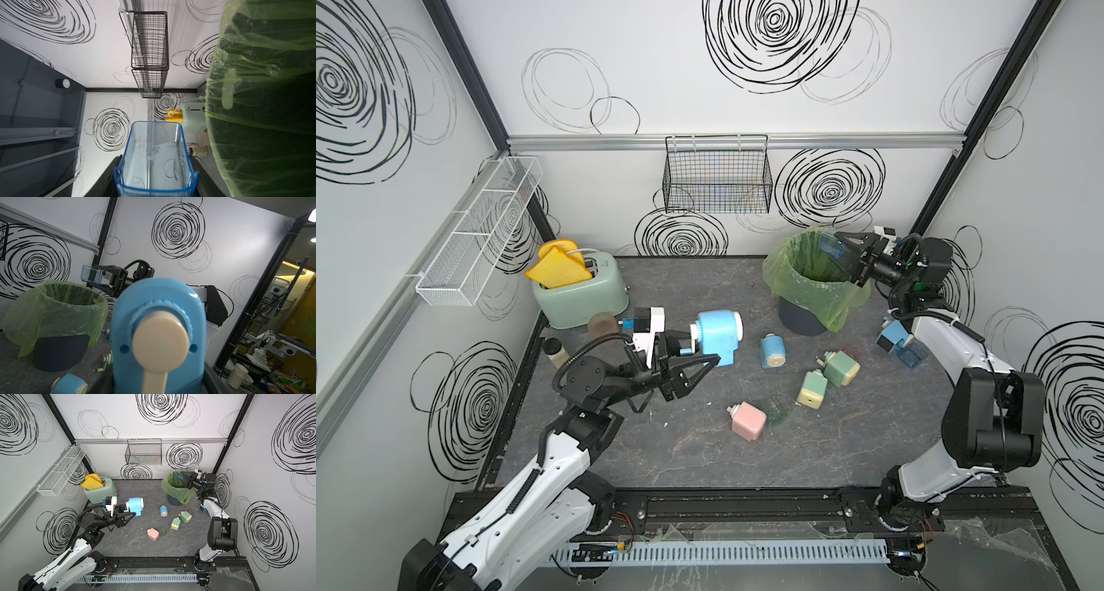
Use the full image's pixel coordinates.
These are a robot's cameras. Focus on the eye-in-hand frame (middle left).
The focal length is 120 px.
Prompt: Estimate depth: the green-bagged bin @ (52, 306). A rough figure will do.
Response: The depth is 32 centimeters.

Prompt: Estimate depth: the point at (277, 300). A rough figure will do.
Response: The depth is 49 centimeters.

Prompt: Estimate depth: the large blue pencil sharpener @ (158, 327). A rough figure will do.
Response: The depth is 6 centimeters.

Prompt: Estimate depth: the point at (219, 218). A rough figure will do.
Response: The depth is 67 centimeters.

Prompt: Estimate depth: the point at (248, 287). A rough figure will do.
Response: The depth is 68 centimeters.

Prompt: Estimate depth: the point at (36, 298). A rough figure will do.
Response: The depth is 33 centimeters.

